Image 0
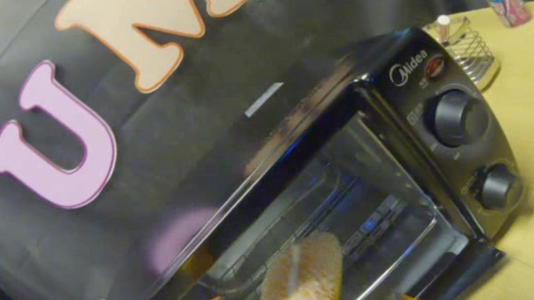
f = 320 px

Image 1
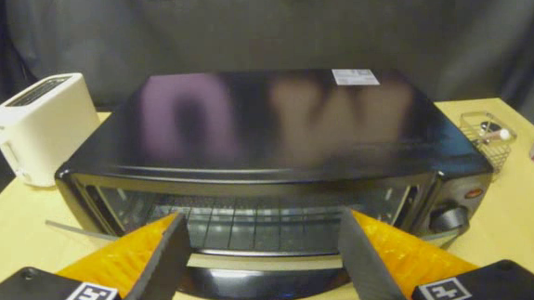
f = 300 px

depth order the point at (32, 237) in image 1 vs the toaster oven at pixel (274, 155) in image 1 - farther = the point at (32, 237) in image 1
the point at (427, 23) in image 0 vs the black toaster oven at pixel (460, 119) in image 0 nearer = the black toaster oven at pixel (460, 119) in image 0
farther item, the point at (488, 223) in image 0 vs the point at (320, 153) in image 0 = the point at (488, 223) in image 0
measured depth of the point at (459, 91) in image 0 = 5.9 inches
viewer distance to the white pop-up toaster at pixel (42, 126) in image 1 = 15.2 inches
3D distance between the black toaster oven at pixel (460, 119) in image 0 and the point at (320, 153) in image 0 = 3.0 inches
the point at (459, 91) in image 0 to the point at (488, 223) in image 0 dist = 4.5 inches
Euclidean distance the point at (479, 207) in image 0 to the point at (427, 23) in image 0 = 26.2 inches
